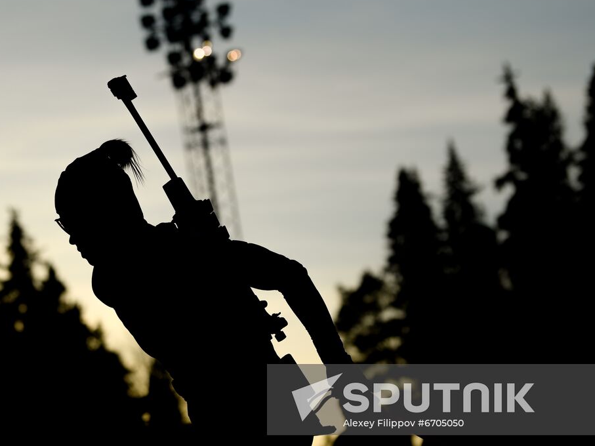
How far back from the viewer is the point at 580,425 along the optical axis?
3131cm

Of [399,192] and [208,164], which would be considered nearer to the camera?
[208,164]

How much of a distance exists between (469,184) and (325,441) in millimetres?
23424

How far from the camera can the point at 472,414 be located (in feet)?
99.6

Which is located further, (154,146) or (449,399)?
(449,399)

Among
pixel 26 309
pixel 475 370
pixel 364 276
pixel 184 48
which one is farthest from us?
pixel 364 276

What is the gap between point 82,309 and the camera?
53796mm

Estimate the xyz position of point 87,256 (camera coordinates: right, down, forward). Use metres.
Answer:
(-1.09, 0.18, 4.23)

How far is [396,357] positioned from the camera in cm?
5641

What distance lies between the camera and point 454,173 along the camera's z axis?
6738 centimetres

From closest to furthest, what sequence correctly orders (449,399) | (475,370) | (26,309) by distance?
(449,399) → (475,370) → (26,309)

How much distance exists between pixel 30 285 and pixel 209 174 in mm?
30585

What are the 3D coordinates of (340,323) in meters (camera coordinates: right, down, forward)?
(3.08, 7.17, 59.85)

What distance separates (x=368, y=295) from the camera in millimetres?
59522

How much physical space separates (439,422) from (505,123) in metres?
35.7

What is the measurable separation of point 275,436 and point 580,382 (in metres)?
32.6

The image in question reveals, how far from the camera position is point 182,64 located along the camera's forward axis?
26.7 metres

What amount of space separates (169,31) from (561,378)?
70.1 feet

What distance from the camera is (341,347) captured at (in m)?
3.83

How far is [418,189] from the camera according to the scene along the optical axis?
57.9 m

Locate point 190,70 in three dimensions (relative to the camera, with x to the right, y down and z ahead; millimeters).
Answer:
(-3443, -4917, 26508)

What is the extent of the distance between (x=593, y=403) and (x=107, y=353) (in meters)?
34.6

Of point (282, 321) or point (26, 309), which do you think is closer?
point (282, 321)
